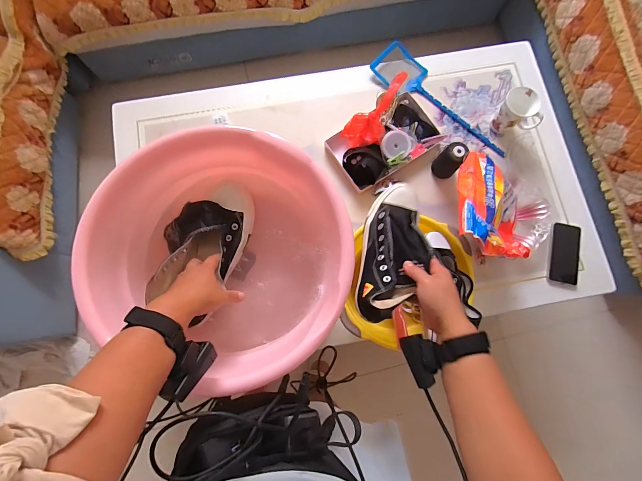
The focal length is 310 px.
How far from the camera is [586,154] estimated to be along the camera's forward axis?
1.184 meters

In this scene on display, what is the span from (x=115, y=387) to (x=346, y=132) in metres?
0.756

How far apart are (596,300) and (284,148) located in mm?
1506

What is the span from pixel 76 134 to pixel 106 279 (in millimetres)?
1334

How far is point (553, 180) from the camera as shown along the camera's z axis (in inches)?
36.02

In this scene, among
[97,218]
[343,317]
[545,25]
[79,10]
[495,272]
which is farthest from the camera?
[545,25]

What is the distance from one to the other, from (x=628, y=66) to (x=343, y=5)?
41.02 inches

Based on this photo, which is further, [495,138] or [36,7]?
[36,7]

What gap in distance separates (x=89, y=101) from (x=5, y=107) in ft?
1.375

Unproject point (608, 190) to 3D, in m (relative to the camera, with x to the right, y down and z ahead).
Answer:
(1.044, -0.182, 1.136)

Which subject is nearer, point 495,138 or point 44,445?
point 44,445

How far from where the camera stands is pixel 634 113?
1.012 meters

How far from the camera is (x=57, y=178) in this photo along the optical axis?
1.358m

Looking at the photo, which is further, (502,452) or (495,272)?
(495,272)

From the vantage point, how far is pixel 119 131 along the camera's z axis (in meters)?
0.915

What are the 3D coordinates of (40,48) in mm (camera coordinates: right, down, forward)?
(-1016, -696, 1135)

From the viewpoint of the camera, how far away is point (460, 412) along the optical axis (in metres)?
0.389

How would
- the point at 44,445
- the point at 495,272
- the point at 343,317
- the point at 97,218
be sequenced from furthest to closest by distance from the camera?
the point at 495,272 > the point at 343,317 > the point at 97,218 > the point at 44,445

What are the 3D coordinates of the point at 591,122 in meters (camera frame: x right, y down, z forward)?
(0.988, -0.430, 1.143)

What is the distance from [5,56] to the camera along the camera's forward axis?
1.065m

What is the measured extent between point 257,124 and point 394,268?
62.4 cm

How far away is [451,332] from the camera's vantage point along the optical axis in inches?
16.41

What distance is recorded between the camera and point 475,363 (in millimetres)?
394
